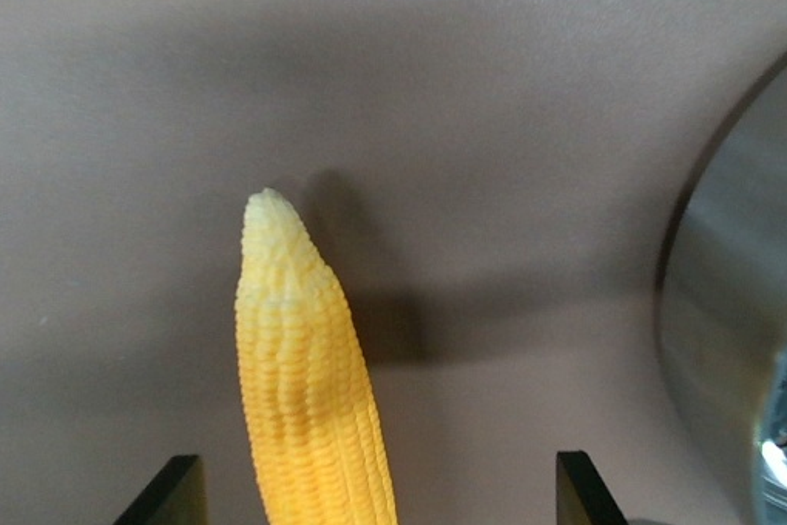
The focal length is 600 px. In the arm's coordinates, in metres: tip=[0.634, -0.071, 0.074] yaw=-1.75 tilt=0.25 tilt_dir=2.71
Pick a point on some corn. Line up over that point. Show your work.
Corn: at (317, 443)
Where the gripper would land: (403, 334)
Gap right in the picture ~ -0.025 m
Gap up in the picture ~ -0.017 m
Picture right, in the arm's axes = (cos(yaw), sin(yaw)) = (cos(-1.75), sin(-1.75)) = (-0.178, -0.984)
Picture up, in the arm's axes = (-sin(yaw), cos(yaw)) = (0.984, -0.178)
Move = gap right * picture right + gap up * picture up = -0.025 * (-0.178, -0.984) + (-0.017) * (0.984, -0.178) = (-0.012, 0.028) m
Goal = tip + move = (0.634, -0.071) + (-0.012, 0.028) = (0.622, -0.043) m
Length of the move = sqrt((-0.012)**2 + 0.028**2) = 0.030 m
Lined up before moving (within 0.02 m)? 0.030 >= 0.02, so no
